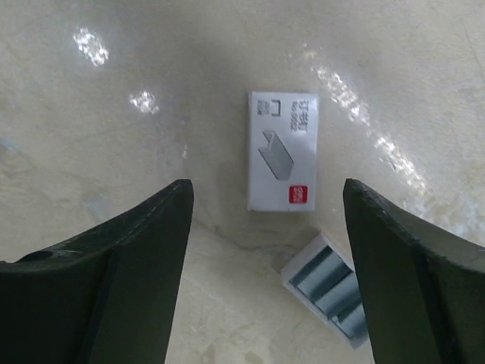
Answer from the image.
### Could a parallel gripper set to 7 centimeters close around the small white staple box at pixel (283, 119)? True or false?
true

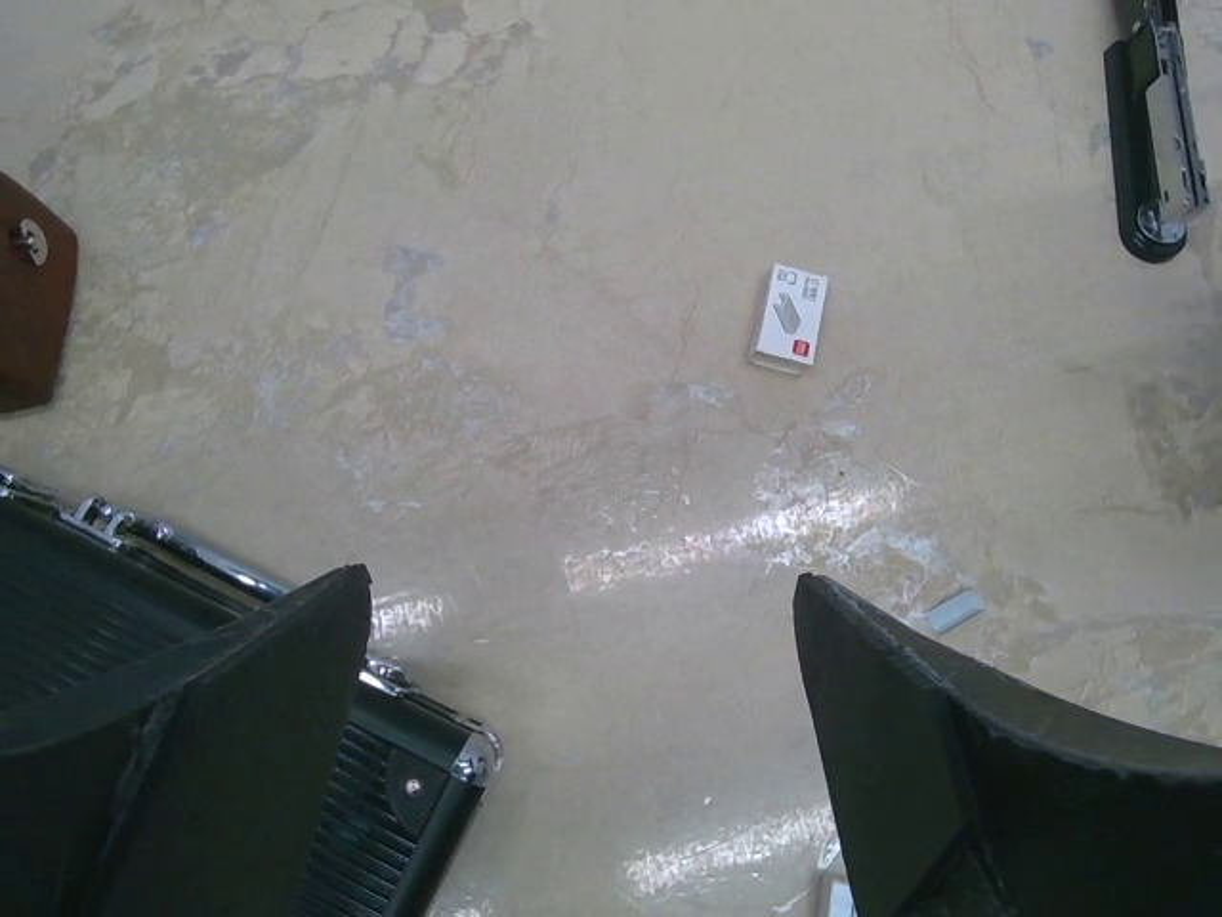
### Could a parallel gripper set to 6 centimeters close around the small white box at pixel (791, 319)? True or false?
true

